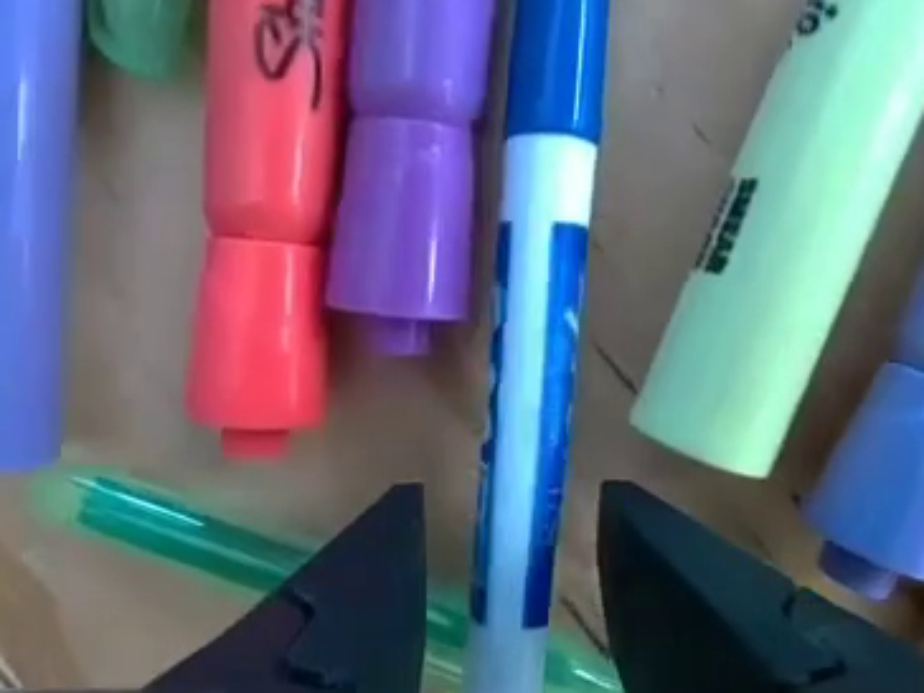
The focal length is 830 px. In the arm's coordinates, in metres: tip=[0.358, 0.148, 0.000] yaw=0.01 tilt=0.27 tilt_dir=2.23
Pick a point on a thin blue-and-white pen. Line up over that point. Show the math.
Thin blue-and-white pen: at (521, 298)
Spot straight below the gripper: (521, 514)
Error right in the image ≈ 0.001 m
Error up in the image ≈ 0.029 m
Image right, in the arm's axes = (cos(yaw), sin(yaw)) = (cos(0.01), sin(0.01)) = (1.000, 0.010)
Image up, in the arm's axes = (-sin(yaw), cos(yaw)) = (-0.010, 1.000)
Move = error right * image right + error up * image up = 0.001 * (1.000, 0.010) + 0.029 * (-0.010, 1.000) = (0.001, 0.029) m
Goal = tip + move = (0.358, 0.148) + (0.001, 0.029) = (0.359, 0.177) m
Length of the move = sqrt(0.001^2 + 0.029^2) = 0.029 m
Already lined up (within 0.02 m)? 0.029 >= 0.02, so no
